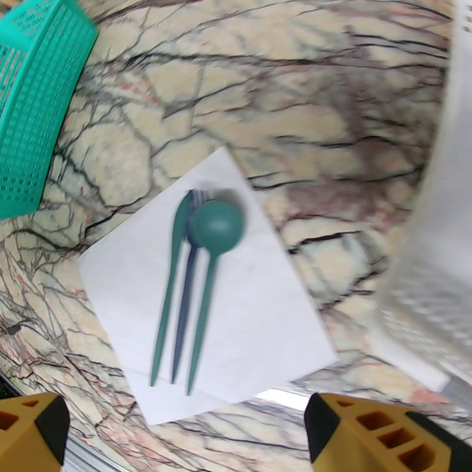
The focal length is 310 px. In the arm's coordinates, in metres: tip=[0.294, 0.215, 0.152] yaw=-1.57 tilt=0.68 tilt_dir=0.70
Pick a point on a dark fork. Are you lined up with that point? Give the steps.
Dark fork: at (184, 314)
Going straight down, the gripper lands at: (286, 307)
Gap right in the image: about -0.087 m
Gap up in the image: about -0.012 m
Image right, in the arm's axes = (cos(yaw), sin(yaw)) = (cos(-1.57), sin(-1.57)) = (0.001, -1.000)
Image up, in the arm's axes = (-sin(yaw), cos(yaw)) = (1.000, 0.001)
Move = gap right * image right + gap up * image up = -0.087 * (0.001, -1.000) + (-0.012) * (1.000, 0.001) = (-0.012, 0.087) m
New position = tip + move = (0.294, 0.215) + (-0.012, 0.087) = (0.282, 0.302) m
Distance to move = sqrt((-0.012)^2 + 0.087^2) = 0.088 m
Lined up (within 0.02 m)? 0.088 >= 0.02, so no
